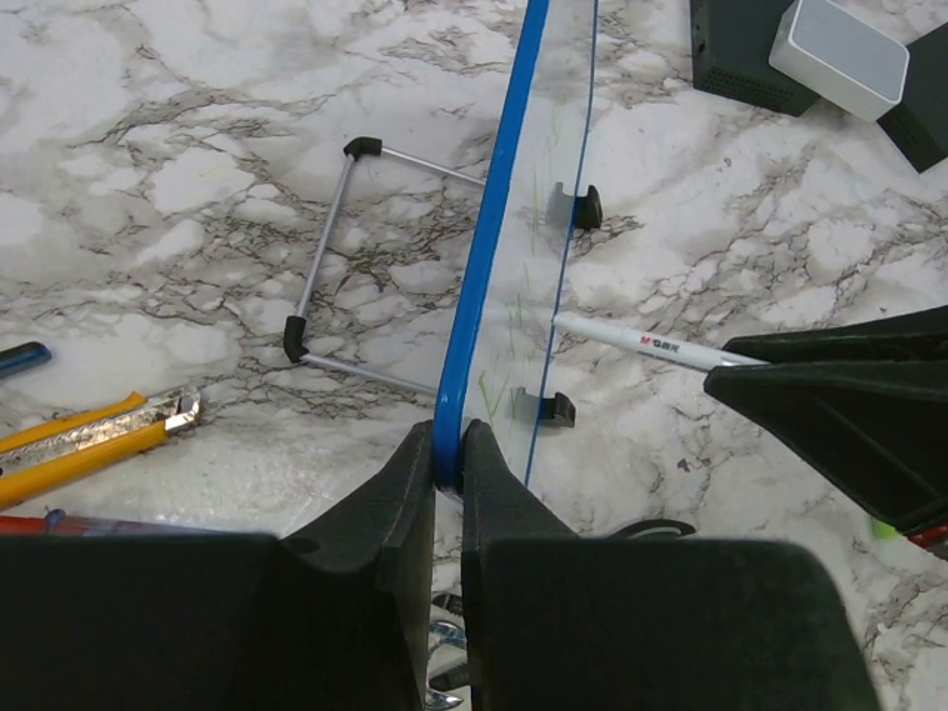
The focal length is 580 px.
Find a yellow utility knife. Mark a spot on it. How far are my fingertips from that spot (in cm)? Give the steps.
Where the fingertips would meet: pixel (452, 436), depth ≈ 14.9 cm
Yellow utility knife: pixel (48, 455), depth ≈ 28.0 cm
Forward = object depth - fingertip depth = 28.0 - 14.9 = 13.1 cm
Right of the fingertips ≈ -20.4 cm
Down from the fingertips ≈ 2.6 cm
Distance = sqrt(forward^2 + right^2 + down^2) = sqrt(13.1^2 + (-20.4)^2 + 2.6^2) = 24.4 cm
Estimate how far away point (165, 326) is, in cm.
31.8
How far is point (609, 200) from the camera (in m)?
0.41
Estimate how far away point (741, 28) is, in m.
0.46
